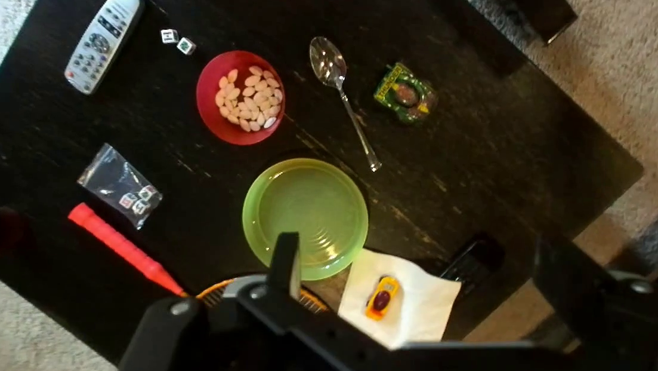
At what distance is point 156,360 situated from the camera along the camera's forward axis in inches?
3.51

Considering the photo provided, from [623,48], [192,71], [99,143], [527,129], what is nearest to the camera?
[527,129]

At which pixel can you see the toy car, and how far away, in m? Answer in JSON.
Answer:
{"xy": [383, 298], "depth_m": 0.680}

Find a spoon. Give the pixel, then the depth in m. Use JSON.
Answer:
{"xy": [342, 91], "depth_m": 0.607}

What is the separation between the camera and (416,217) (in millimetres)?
643

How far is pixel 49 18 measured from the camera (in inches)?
25.24

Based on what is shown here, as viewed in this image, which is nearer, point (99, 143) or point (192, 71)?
point (192, 71)

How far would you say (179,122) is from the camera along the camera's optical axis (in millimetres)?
654

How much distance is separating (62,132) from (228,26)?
310 millimetres

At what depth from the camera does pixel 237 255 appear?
69.4cm

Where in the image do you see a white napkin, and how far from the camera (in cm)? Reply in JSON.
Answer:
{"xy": [423, 303], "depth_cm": 67.4}

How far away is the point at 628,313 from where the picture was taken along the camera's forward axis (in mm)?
95

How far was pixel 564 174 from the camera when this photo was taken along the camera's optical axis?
1.978 ft

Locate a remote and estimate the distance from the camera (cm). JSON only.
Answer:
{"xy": [104, 37], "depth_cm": 61.9}

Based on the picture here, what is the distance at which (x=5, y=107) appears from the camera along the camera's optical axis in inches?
26.85

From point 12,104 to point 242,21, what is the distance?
38.5 cm

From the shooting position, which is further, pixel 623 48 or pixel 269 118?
pixel 623 48

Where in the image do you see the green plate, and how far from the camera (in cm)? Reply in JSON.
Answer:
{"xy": [304, 211], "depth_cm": 66.4}

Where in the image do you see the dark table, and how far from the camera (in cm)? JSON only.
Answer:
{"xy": [489, 139], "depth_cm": 60.2}

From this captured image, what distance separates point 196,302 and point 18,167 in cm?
75.3

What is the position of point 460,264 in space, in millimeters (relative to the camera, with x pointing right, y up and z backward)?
(199, -120, -653)

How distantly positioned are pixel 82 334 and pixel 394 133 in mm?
640

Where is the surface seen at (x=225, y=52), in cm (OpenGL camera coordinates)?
(-14.4, 18.5, -62.0)
